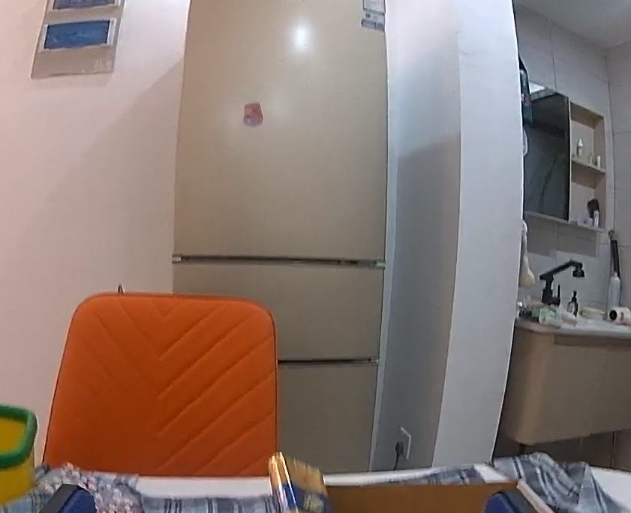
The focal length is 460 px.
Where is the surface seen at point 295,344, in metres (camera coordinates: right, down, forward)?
(-0.046, 0.210, 1.086)

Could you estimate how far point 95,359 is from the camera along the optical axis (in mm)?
641

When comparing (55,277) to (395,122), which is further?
(395,122)

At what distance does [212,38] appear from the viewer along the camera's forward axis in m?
1.036

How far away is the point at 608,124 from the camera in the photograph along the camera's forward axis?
1.975 meters

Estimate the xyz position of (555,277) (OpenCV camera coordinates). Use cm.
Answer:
(103.6, 4.4, 180.8)

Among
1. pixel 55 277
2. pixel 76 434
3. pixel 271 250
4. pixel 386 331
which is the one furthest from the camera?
pixel 386 331

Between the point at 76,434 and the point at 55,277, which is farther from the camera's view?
the point at 55,277

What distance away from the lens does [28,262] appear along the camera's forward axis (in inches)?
54.28

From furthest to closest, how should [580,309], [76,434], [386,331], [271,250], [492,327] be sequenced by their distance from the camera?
[580,309], [386,331], [492,327], [271,250], [76,434]

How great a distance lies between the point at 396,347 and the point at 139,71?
53.01 inches

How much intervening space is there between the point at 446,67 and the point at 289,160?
26.65 inches

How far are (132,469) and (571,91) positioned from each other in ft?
7.672

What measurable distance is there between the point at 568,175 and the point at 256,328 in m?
1.744

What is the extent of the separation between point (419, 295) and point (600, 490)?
1093mm

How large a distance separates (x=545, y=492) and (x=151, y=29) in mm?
1737

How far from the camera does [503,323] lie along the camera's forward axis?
1316mm

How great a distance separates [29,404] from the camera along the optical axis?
137.5 centimetres

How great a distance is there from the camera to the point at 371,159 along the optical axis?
44.69 inches

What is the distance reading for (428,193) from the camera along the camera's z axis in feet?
4.804

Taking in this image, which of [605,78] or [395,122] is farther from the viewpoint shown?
[605,78]

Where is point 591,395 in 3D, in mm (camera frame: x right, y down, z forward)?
(1023, 450, 1415)

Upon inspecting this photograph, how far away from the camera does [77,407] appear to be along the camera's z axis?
0.619 m
